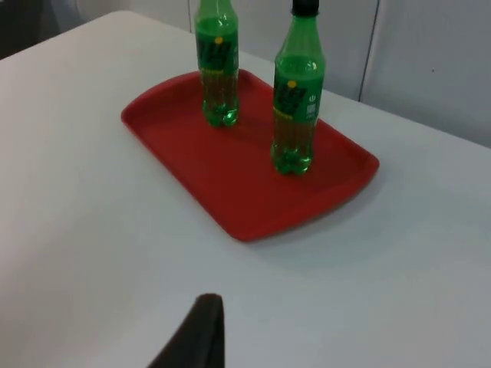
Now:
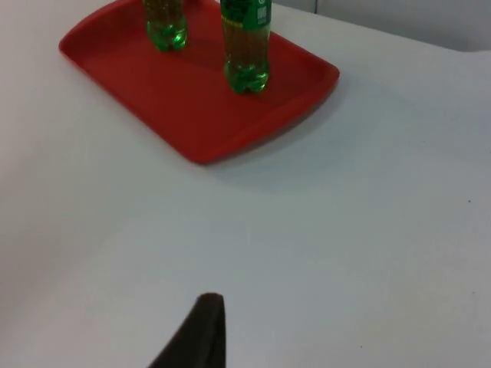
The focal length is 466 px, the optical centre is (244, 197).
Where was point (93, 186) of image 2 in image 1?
[140, 253]
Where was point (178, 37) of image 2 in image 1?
[229, 115]
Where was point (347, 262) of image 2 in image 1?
[377, 359]
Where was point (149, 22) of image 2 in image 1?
[205, 101]
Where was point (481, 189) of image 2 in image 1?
out of view
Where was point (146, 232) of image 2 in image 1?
[185, 305]
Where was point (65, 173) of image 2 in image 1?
[116, 238]
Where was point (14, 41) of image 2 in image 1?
[80, 105]
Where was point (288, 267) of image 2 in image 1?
[318, 357]
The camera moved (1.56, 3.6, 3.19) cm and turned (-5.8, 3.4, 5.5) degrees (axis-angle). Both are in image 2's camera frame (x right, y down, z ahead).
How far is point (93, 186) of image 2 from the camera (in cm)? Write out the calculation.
Same point in image 1: (140, 253)
Lens distortion: small
Corrected for the turn = (140, 253) rotated by (5.8, -3.4, -5.5) degrees = (115, 217)
Disparity in y = 217 - 186 = 31 px
Pixels from centre = 217 - 197 = 20 px
Depth = (focal length × move down - pixels from centre × move ahead) / disparity = (466 × 3.6 - 20 × 3.19) / 31 = (1677.6 - 63.8) / 31 = 1613.8 / 31 = 52.1 cm
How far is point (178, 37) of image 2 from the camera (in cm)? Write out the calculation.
Same point in image 1: (229, 115)
Lens distortion: small
Corrected for the turn = (229, 115) rotated by (5.8, -3.4, -5.5) degrees = (190, 68)
Disparity in y = 68 - 37 = 31 px
Pixels from centre = 68 - 197 = -129 px
Depth = (focal length × move down - pixels from centre × move ahead) / disparity = (466 × 3.6 - (-129) × 3.19) / 31 = (1677.6 - (-411.51)) / 31 = 2089.11 / 31 = 67.4 cm
